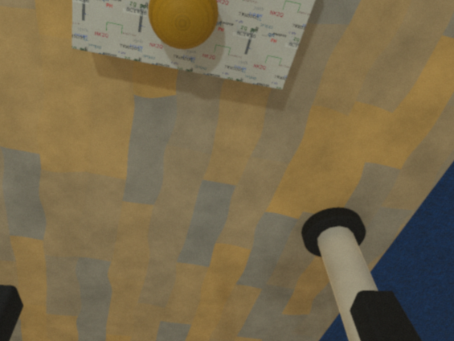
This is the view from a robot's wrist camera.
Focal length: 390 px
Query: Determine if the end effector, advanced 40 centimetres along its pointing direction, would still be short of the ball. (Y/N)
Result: N
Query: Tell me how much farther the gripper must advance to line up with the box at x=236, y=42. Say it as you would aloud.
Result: thirty centimetres
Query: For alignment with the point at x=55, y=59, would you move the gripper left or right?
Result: left
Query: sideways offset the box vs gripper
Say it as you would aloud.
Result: four centimetres to the right
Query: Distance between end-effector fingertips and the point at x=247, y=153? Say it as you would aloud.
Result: forty-one centimetres
